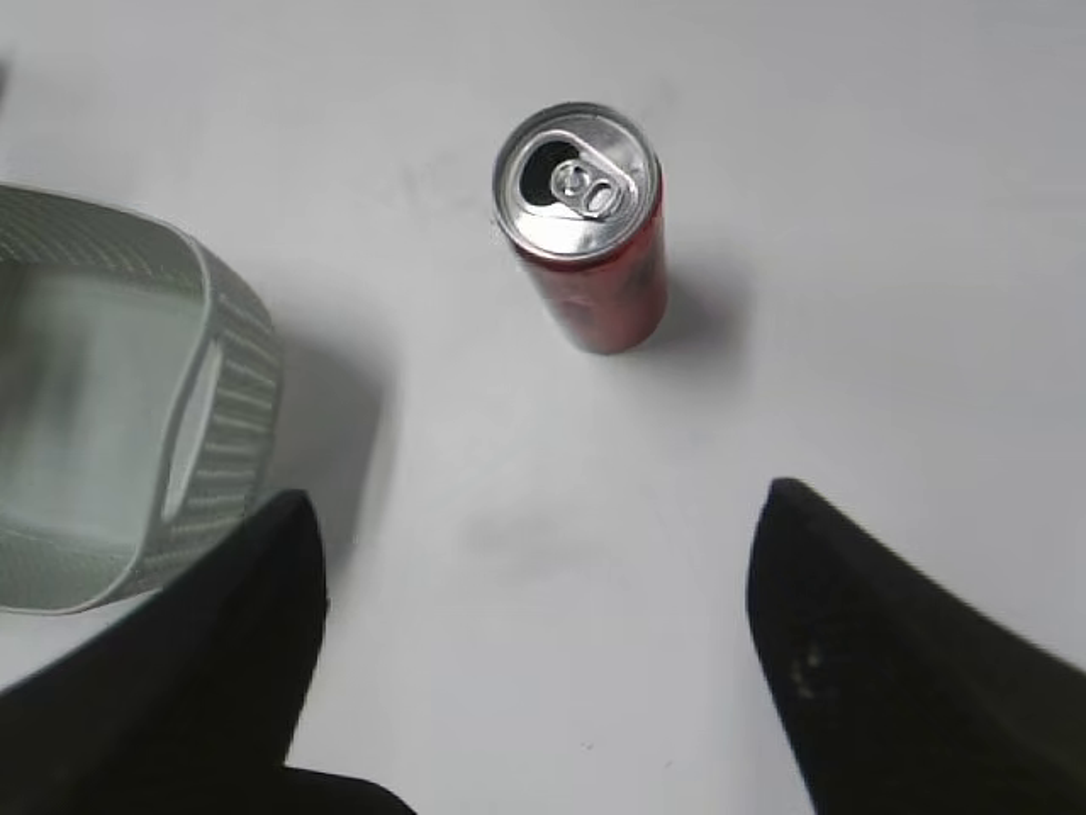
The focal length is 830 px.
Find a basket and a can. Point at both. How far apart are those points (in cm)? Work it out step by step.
Basket: pixel (141, 357), depth ≈ 43.5 cm
Can: pixel (579, 179), depth ≈ 26.8 cm
Offset across the image ≈ 22.7 cm
Depth offset = 43.5 - 26.8 = 16.7 cm
Distance = sqrt(offset across the image^2 + depth offset^2) = sqrt(22.7^2 + 16.7^2) = 28.2 cm
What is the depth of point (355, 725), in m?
0.379
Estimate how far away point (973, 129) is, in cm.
39.0
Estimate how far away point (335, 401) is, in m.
0.413
